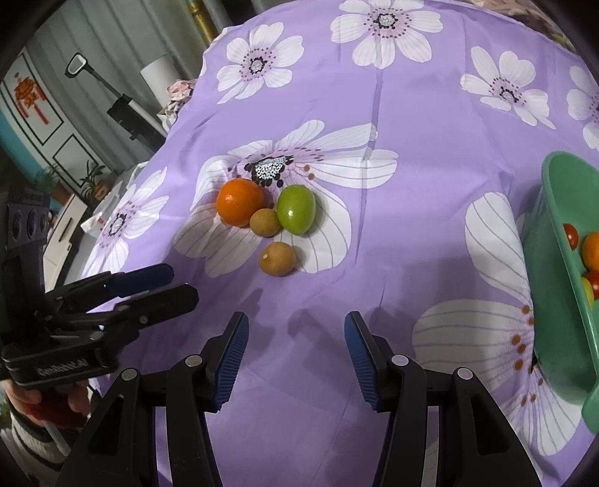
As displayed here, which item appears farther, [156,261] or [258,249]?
[156,261]

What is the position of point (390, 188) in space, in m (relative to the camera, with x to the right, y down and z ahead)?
(0.075, -0.056, 0.172)

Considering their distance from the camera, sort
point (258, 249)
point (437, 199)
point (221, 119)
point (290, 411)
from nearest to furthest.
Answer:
point (290, 411)
point (437, 199)
point (258, 249)
point (221, 119)

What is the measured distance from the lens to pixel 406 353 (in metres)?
0.126

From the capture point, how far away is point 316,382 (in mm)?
132

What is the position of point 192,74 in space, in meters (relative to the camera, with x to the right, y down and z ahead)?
(-0.536, -0.928, 0.806)

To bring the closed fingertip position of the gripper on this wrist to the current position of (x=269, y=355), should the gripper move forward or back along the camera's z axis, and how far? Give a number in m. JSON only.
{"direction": "forward", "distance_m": 0.021}

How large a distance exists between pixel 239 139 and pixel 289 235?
21.7 cm

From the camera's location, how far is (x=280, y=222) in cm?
19.1

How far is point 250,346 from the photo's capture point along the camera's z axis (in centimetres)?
15.7

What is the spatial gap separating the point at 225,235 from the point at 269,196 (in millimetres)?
58

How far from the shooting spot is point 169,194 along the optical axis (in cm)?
29.9

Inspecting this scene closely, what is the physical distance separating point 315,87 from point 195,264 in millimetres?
388

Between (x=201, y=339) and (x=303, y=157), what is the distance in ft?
0.624

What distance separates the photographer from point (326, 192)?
0.652 ft

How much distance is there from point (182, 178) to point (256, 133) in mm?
132

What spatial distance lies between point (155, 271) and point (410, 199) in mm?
214

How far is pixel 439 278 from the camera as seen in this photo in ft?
0.450

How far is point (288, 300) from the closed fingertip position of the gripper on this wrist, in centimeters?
4.1

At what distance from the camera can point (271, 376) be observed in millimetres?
141

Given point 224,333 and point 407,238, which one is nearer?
point 224,333

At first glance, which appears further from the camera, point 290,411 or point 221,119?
point 221,119

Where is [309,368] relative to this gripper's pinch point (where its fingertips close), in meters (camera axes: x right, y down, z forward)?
(0.006, 0.036, 0.009)

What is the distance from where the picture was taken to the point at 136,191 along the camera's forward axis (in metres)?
0.351

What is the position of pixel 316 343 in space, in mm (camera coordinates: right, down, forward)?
(12, 57, 146)

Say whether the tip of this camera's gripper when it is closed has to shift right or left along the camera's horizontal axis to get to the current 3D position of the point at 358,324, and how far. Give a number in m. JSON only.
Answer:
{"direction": "right", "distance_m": 0.026}

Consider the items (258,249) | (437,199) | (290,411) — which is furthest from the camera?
(258,249)
